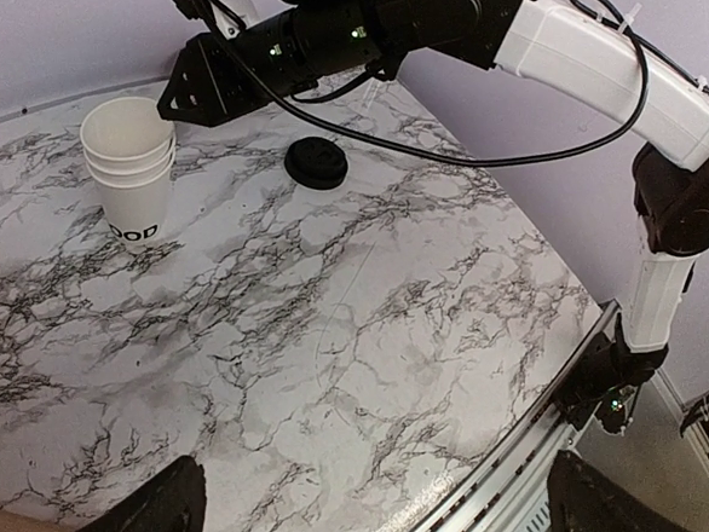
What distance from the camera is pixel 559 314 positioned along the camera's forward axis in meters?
0.584

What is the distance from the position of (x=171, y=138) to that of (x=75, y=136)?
27.1 centimetres

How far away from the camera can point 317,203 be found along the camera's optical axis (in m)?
0.534

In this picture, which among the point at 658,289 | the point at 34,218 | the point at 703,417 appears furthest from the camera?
the point at 703,417

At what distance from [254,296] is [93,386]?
19.2 cm

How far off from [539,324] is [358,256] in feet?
0.941

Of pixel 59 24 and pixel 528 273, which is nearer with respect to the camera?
pixel 59 24

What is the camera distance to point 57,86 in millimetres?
473

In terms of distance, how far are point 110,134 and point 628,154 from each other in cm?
74.1

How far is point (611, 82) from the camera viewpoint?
204 millimetres

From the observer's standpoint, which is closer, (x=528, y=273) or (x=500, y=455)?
(x=500, y=455)

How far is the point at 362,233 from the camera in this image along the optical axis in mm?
531

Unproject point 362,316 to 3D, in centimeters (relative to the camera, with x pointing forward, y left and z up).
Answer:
(46.1, -0.9, -5.7)

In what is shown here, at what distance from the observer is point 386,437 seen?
0.390 metres

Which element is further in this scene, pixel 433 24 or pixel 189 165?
pixel 189 165

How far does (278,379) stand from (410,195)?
34.8 cm

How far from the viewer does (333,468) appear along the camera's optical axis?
35.5 centimetres

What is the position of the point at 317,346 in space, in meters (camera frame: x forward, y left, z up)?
(0.421, 0.039, -0.084)

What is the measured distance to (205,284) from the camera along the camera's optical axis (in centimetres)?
41.4

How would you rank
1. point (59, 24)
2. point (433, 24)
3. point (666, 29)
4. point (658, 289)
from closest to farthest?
point (433, 24) < point (658, 289) < point (59, 24) < point (666, 29)

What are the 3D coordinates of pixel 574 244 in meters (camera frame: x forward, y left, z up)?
(0.709, -0.422, 0.042)

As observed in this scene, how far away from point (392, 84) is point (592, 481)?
2.768 ft

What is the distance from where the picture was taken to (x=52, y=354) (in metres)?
0.313
